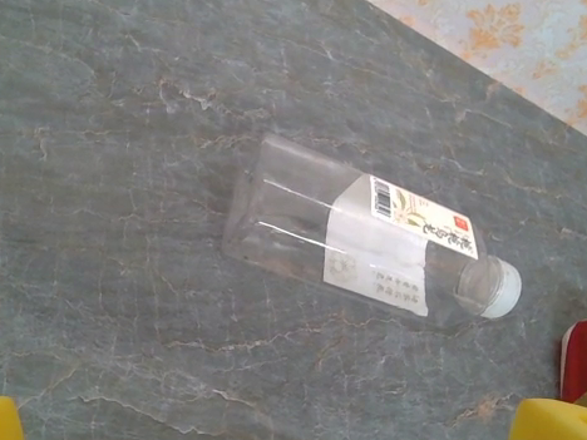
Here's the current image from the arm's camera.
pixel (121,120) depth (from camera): 29.8 cm
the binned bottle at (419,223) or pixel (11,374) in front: Not in this picture
